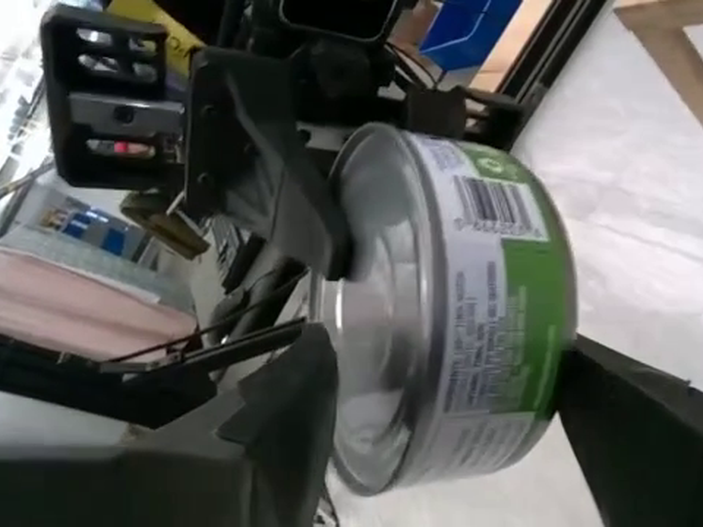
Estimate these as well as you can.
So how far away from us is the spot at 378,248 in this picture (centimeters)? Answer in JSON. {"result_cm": 11.3}
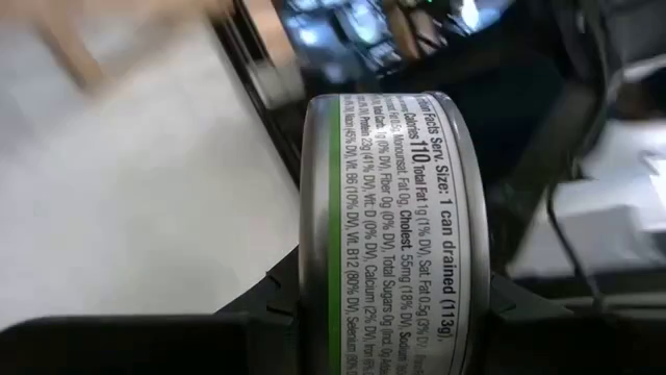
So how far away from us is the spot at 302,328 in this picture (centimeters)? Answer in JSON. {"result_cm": 6.4}
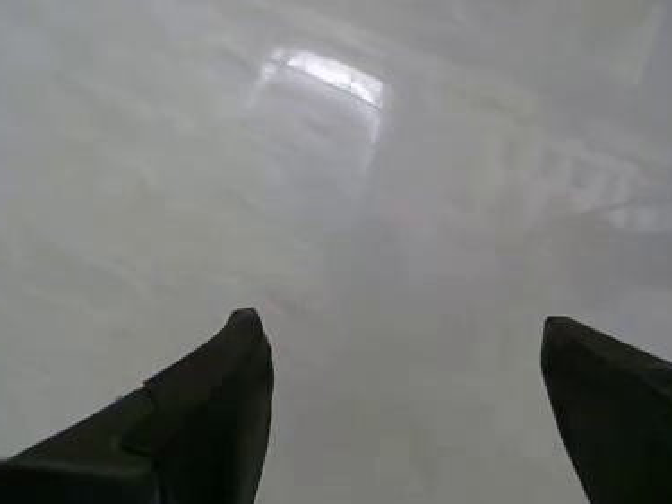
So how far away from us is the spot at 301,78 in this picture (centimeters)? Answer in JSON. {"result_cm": 21.3}
